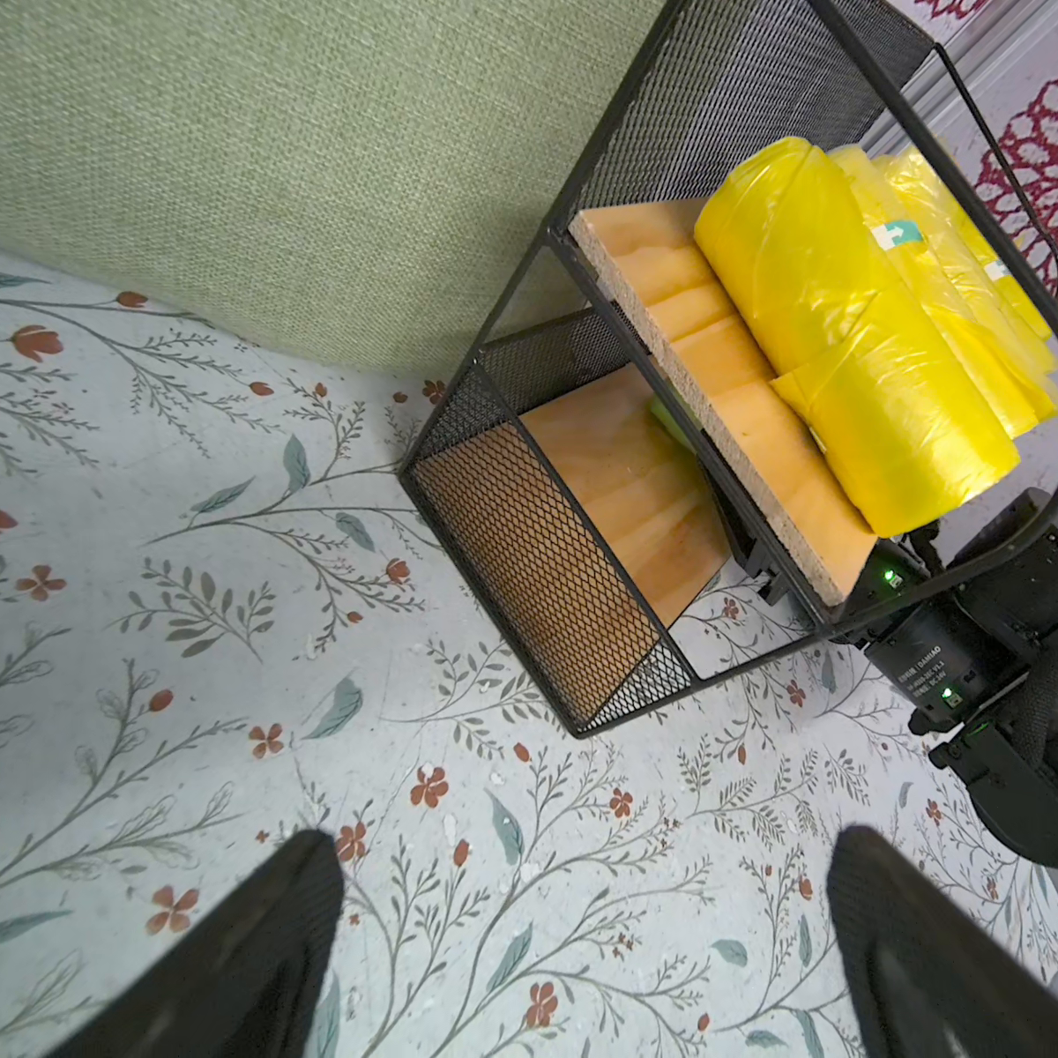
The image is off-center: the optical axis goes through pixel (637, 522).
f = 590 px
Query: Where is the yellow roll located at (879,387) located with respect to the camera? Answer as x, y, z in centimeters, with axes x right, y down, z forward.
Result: 9.3, -4.3, 19.6
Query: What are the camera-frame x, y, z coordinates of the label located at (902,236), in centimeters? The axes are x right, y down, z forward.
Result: 12.3, -11.0, 24.0
